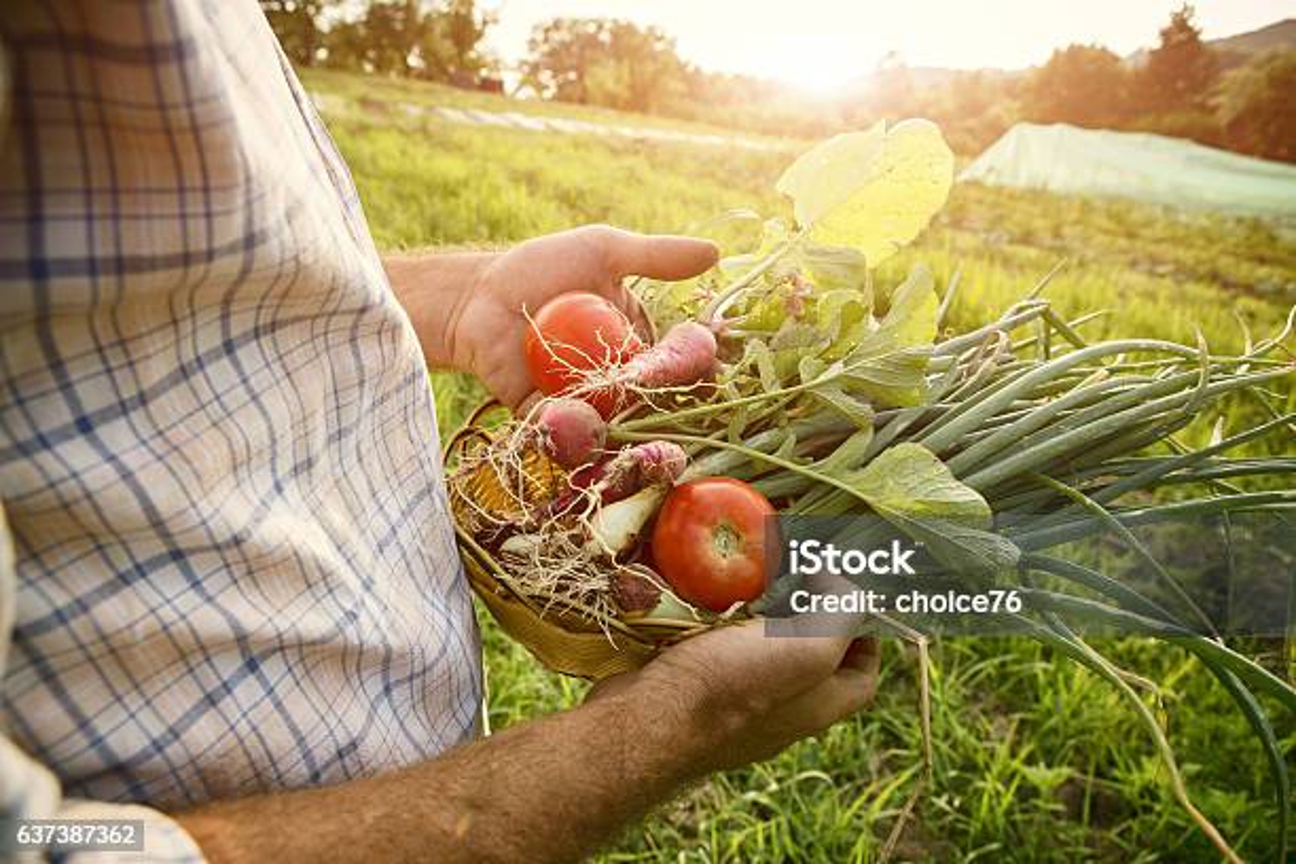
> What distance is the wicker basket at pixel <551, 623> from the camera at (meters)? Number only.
0.744
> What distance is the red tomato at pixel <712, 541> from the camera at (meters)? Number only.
0.725
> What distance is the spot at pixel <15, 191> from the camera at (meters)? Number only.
0.496
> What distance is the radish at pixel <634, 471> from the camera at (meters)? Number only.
0.754
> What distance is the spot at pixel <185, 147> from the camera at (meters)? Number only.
0.509
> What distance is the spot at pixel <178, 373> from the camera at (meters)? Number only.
0.544
